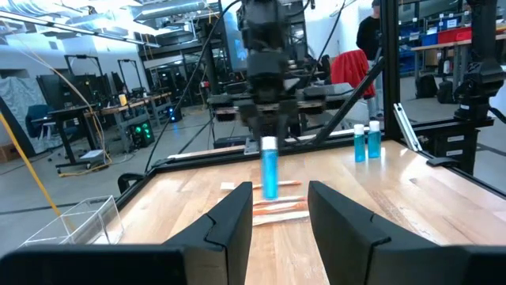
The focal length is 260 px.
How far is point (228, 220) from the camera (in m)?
0.070
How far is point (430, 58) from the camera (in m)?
5.137
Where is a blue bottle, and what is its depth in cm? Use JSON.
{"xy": [359, 127], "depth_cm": 61.8}
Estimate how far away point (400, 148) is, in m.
0.673
